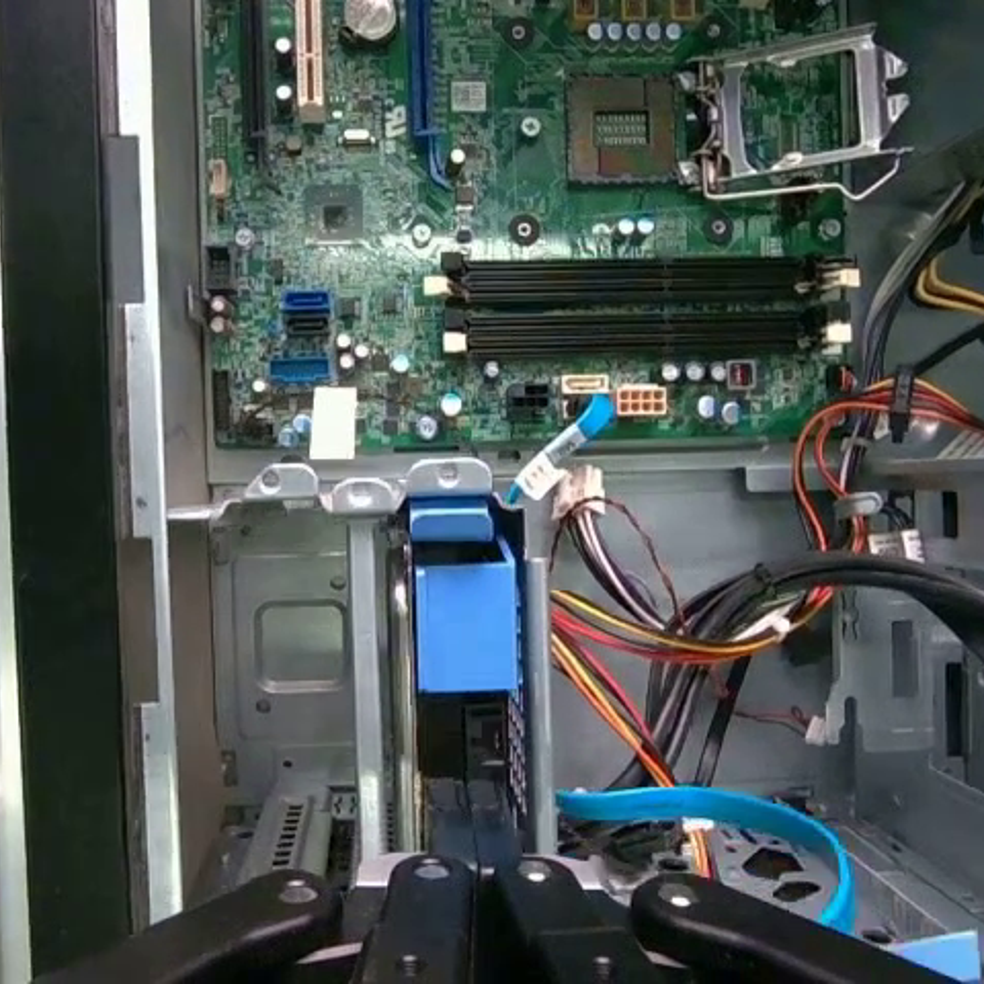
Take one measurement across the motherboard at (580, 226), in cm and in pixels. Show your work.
Real size ~ 24.5 cm
Edge pixels: (206, 226), (843, 226)
Size in the image = 843 - 206 = 637 px
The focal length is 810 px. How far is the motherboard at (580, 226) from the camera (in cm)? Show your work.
Distance from the camera = focal length * real size / size in the image = 810 * 24.5 / 637 = 31.2 cm
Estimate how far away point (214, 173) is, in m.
0.302
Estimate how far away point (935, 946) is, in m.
0.132
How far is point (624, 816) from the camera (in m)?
0.216
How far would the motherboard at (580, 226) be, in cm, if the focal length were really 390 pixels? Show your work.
Distance from the camera = focal length * real size / size in the image = 390 * 24.5 / 637 = 15.0 cm
